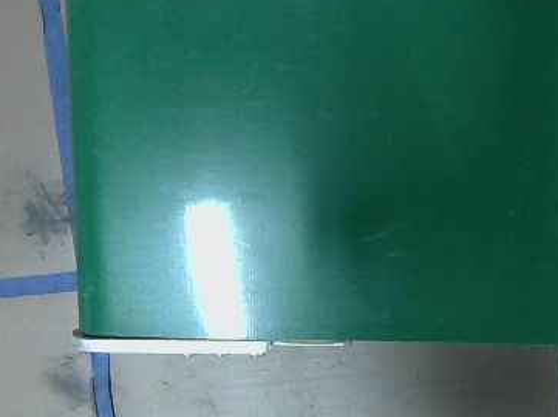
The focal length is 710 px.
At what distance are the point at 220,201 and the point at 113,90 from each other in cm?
5.9

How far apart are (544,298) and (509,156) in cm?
5.9

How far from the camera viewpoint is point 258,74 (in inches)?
11.05

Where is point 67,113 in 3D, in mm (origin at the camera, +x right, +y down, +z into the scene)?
(-102, -46, 360)

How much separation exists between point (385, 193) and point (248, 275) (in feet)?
0.210

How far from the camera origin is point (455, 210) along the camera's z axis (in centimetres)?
27.7

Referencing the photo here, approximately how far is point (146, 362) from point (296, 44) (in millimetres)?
186

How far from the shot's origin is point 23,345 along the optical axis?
14.87 inches

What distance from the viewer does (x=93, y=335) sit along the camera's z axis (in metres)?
0.297

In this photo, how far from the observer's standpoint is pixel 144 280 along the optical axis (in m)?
0.293

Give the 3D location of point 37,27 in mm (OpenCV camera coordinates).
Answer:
(-114, -87, 358)

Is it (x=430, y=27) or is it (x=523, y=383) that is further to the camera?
(x=523, y=383)

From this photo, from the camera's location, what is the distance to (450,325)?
282 mm

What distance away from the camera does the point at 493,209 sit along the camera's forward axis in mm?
276

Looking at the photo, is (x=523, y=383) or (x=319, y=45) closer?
(x=319, y=45)

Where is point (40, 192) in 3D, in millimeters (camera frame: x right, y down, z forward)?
(-117, -8, 367)

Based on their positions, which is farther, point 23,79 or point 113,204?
point 23,79

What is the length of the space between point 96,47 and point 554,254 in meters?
0.196

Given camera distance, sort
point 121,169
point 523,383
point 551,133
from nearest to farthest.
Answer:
point 551,133 → point 121,169 → point 523,383

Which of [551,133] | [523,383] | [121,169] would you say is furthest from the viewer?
[523,383]

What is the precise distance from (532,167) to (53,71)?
229 millimetres

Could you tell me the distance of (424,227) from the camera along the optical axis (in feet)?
0.916

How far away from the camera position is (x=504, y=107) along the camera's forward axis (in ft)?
0.891
